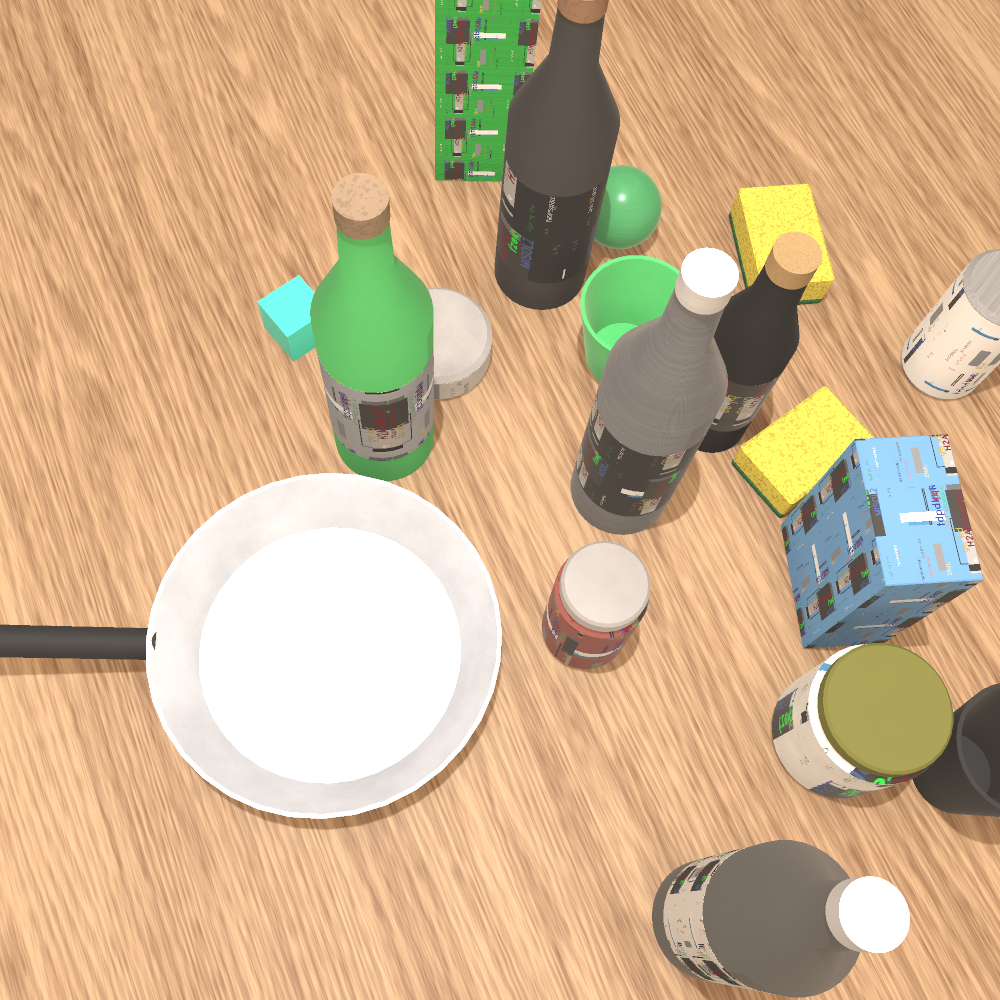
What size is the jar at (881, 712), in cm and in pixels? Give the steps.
True size ≈ 12.6 cm
Endpoints: (775, 748), (947, 690)
Size in the image = sqrt((947 - 775)^2 + (748 - 690)^2) = 182 px
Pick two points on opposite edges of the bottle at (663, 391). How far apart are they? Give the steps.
True size ≈ 7.3 cm
Endpoints: (606, 361), (713, 418)
Size in the image = sqrt((713 - 606)^2 + (418 - 361)^2) = 121 px
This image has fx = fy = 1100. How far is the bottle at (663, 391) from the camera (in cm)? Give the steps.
Depth = focal length * true size / size in the image = 1100 * 7.3 / 121 = 66.4 cm
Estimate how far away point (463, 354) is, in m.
0.845
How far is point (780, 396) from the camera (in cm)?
88.7
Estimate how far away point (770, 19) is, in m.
1.030
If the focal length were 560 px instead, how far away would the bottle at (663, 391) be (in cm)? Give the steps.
Depth = focal length * true size / size in the image = 560 * 7.3 / 121 = 33.8 cm
